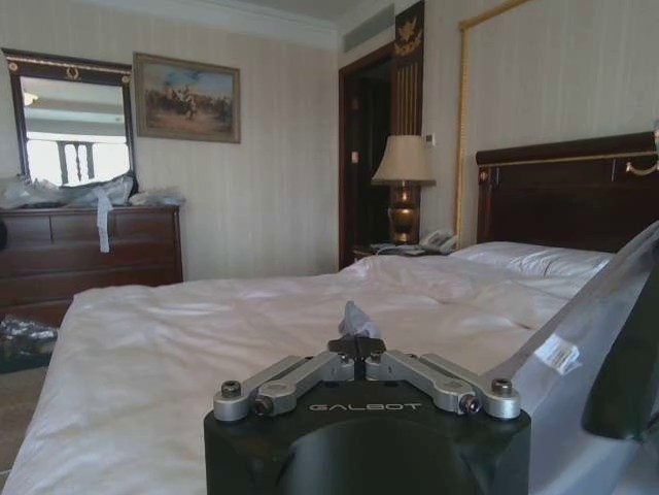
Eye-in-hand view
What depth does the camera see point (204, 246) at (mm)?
It's about 3468 millimetres away.

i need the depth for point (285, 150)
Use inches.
It's roughly 145.9 inches from the lens.

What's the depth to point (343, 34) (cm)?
Close to 370.5 centimetres.

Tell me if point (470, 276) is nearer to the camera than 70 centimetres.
No.

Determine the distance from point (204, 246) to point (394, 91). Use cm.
I'd say 200.7 centimetres.

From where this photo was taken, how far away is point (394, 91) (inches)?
Roughly 122.1 inches.

